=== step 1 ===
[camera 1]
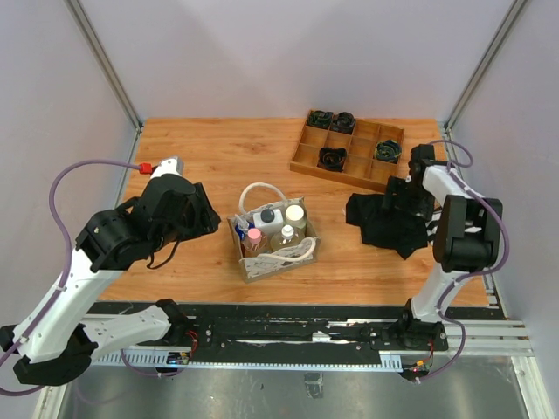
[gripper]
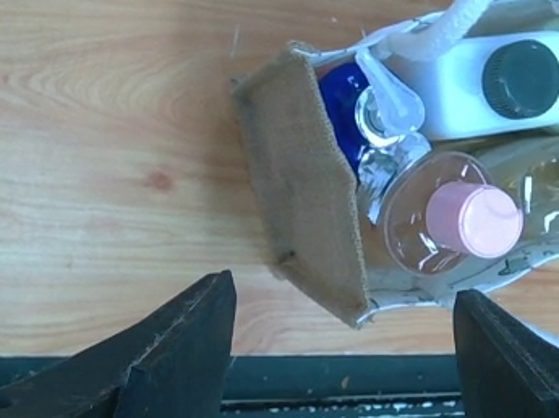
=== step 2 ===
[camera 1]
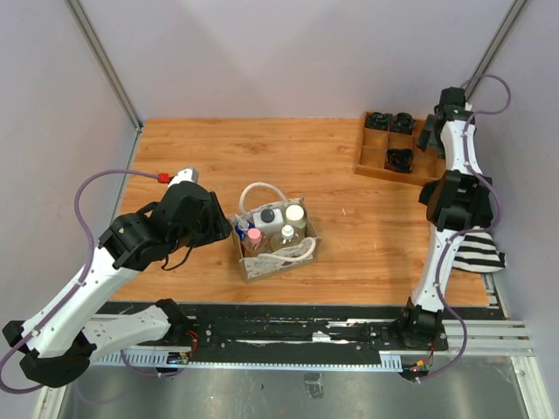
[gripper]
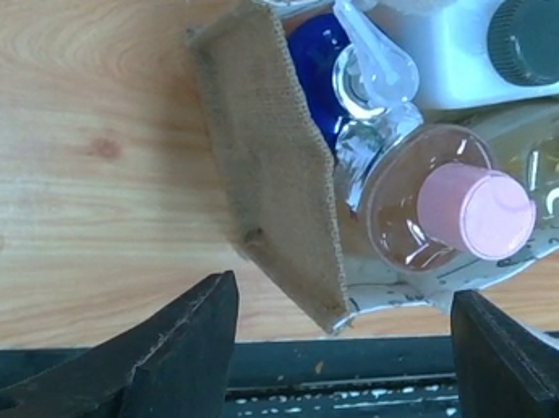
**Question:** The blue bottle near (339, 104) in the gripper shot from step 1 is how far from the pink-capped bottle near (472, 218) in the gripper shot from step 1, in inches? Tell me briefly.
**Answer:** About 3.5 in, straight-line.

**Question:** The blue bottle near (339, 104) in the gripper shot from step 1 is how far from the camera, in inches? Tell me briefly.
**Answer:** Estimated at 11.7 in.

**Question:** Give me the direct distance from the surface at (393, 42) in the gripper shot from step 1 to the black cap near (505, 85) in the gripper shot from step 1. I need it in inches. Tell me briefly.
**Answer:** Roughly 2.1 in.

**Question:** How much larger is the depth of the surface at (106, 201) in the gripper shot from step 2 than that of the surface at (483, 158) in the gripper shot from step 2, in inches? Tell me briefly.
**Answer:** Just about 5.0 in.

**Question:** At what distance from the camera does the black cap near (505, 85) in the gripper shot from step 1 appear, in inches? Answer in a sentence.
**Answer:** The depth is 10.7 in.

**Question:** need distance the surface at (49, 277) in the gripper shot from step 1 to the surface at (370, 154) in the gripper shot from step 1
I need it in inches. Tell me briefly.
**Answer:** Close to 8.9 in.

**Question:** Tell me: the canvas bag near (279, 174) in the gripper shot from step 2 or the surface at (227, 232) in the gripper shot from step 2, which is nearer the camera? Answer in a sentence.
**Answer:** The canvas bag near (279, 174) in the gripper shot from step 2 is nearer the lens.

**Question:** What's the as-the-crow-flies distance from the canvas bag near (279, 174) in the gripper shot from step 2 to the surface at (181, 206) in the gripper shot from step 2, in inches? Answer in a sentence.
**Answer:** It comes to 4.2 in.

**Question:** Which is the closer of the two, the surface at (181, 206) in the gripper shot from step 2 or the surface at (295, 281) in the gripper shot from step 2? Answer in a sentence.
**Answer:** It looks like the surface at (295, 281) in the gripper shot from step 2 is nearer.

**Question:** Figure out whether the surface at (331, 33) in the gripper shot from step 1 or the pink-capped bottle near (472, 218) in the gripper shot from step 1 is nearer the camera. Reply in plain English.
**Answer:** Closer: the pink-capped bottle near (472, 218) in the gripper shot from step 1

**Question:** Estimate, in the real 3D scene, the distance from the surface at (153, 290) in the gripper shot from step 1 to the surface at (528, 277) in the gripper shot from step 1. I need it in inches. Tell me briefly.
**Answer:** Best guess: 11.4 in.

